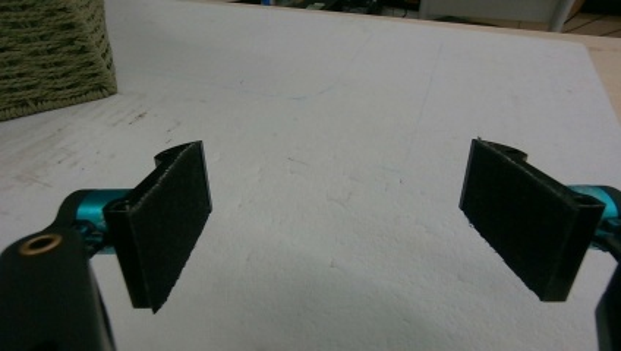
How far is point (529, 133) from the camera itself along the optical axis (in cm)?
20.4

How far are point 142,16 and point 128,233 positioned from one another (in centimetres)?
44.9

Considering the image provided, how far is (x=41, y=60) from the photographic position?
22.5 cm

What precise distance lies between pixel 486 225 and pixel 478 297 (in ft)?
0.171

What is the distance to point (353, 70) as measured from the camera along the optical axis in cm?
27.6

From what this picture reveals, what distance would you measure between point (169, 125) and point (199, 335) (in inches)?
6.07

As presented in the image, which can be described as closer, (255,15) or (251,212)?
(251,212)

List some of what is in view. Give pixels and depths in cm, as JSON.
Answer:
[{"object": "white cover", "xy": [328, 146], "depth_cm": 20.1}, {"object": "basket", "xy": [51, 50], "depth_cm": 22.4}]

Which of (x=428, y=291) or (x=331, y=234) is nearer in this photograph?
(x=428, y=291)

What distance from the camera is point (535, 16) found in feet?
4.661

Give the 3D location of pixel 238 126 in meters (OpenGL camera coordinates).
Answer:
(-0.049, 0.034, -0.220)

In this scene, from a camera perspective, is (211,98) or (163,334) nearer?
(163,334)

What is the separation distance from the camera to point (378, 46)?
314 mm

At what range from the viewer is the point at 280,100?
244 millimetres

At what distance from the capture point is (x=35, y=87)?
0.761 ft

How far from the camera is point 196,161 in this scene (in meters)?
0.098

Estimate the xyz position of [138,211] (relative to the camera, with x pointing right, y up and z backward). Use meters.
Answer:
(-0.037, -0.008, -0.068)

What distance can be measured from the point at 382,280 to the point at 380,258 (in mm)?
11
